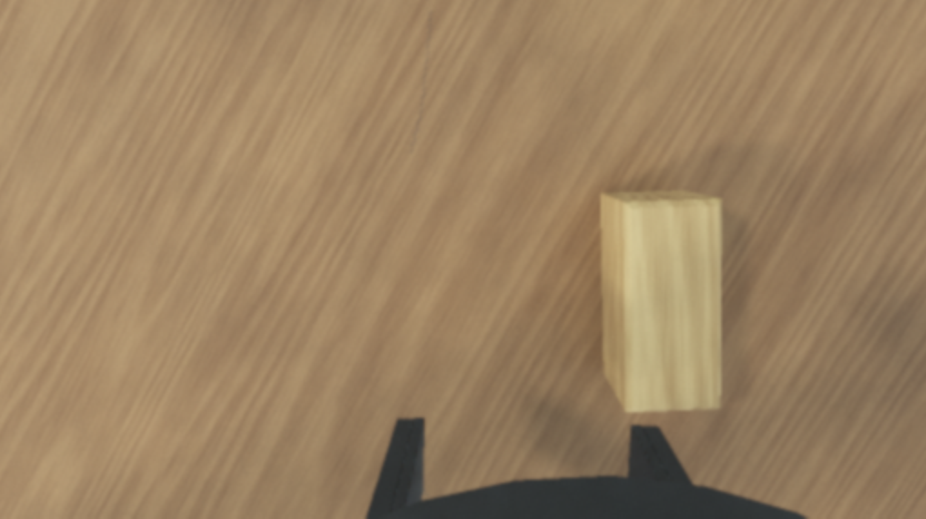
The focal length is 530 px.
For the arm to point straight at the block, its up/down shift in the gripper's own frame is 2.8 cm up.
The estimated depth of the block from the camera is 12.4 cm.
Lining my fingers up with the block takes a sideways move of 3.2 cm to the right.
